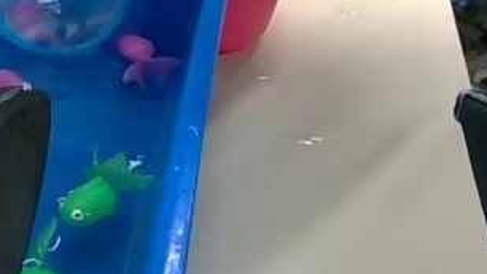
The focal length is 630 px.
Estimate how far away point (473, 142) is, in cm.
9.4
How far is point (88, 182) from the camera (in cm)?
24.7
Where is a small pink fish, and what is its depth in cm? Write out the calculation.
Position in the image: (137, 50)
Endpoints: (118, 50), (165, 80)
Apparent size = √((165 - 118)² + (80 - 50)²) = 56 px
True size ≈ 3.0 cm
Depth = focal length × true size / apparent size = 630 × 3.0 / 56 = 33.8 cm
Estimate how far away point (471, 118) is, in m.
0.094
